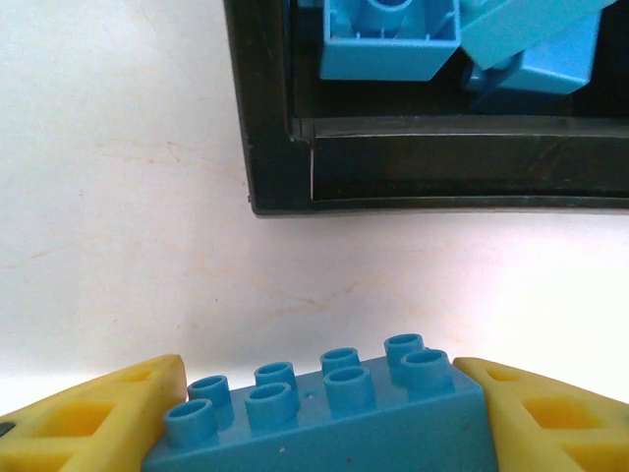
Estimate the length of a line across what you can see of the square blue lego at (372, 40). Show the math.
Actual size ≈ 3.2 cm
Edges: (323, 40), (460, 40)
Apparent size = 460 − 323 = 137 px
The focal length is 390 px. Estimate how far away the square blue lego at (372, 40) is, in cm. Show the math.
Depth = focal length × actual size ÷ apparent size = 390 × 3.2 ÷ 137 = 9.1 cm
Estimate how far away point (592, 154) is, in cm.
9.3
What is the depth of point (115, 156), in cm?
12.7
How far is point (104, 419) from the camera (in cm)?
6.7
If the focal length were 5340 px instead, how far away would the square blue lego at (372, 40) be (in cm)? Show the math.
Depth = focal length × actual size ÷ apparent size = 5340 × 3.2 ÷ 137 = 124.7 cm
